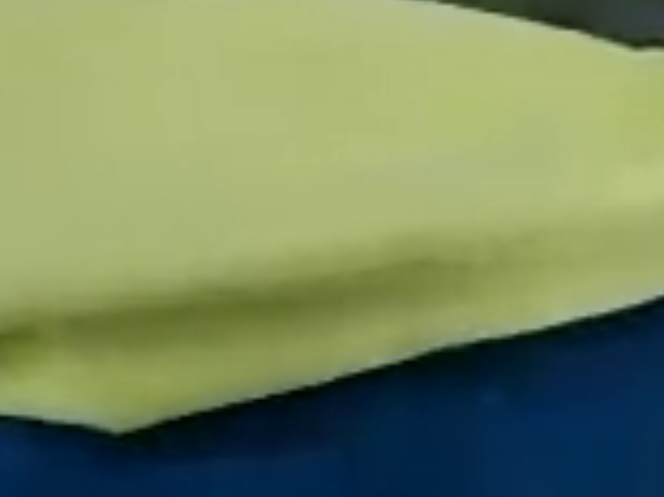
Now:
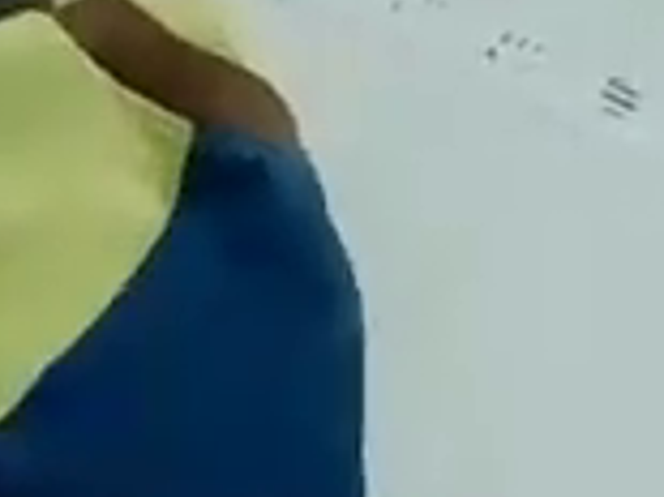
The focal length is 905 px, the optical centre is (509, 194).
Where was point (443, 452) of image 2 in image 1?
out of view
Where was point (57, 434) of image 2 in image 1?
out of view
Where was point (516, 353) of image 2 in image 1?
out of view
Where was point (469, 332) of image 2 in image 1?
out of view
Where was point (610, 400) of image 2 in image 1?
out of view
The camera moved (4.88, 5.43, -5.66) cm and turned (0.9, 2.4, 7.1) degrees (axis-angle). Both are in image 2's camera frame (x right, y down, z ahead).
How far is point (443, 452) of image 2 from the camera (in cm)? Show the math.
In image 1: out of view, so can't triangulate
Depth by eye ~ 14.6 cm
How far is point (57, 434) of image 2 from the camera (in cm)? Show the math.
In image 1: out of view, so can't triangulate
Depth by eye ~ 13.4 cm
